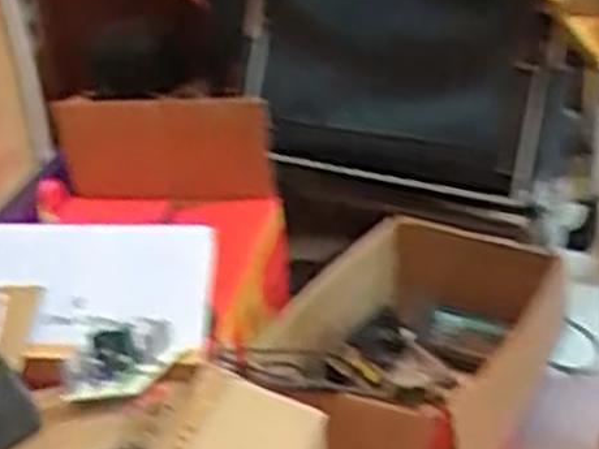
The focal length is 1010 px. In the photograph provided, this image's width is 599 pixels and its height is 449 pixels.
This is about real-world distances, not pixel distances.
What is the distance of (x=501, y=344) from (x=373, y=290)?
17.8 centimetres

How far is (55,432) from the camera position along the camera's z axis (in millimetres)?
858

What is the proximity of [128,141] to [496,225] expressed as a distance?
1.653 feet

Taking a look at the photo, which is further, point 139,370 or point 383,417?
point 383,417

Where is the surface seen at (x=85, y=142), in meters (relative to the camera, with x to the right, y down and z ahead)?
(-0.267, -0.102, 1.265)

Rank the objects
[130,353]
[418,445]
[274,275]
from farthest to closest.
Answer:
[274,275], [418,445], [130,353]

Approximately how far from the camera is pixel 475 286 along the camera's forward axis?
1.319m

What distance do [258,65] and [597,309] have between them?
628 millimetres

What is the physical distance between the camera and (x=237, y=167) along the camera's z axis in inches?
48.93

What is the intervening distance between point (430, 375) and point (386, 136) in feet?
1.057

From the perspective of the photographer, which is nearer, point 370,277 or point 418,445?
point 418,445

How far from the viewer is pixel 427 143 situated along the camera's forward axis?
4.396 feet

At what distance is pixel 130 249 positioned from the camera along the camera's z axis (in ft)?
3.318

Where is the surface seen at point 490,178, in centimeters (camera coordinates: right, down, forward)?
(23.9, -5.7, 128.2)

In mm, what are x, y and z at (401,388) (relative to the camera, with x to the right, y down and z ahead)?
(126, 203, 1245)

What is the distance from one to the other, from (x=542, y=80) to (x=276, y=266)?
0.386 m

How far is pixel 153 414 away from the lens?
33.61 inches

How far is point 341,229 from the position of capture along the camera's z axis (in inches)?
61.85

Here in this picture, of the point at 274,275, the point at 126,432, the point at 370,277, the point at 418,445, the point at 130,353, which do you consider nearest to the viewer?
the point at 126,432

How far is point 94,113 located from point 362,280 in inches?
16.09

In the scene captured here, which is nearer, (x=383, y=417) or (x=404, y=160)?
(x=383, y=417)

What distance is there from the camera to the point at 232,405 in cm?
85.7

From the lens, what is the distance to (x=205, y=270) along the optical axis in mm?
979
